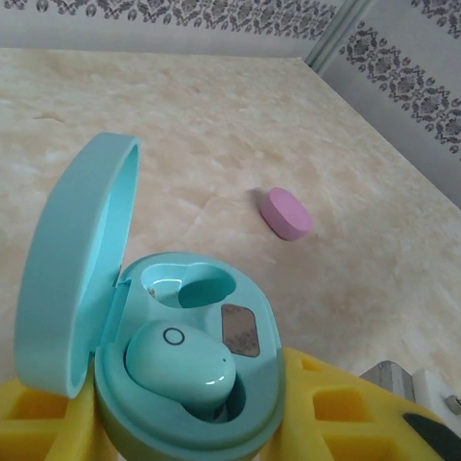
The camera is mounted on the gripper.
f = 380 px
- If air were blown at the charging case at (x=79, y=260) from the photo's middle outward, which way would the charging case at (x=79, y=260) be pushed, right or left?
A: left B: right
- A
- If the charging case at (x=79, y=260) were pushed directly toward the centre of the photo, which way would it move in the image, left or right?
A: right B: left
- A
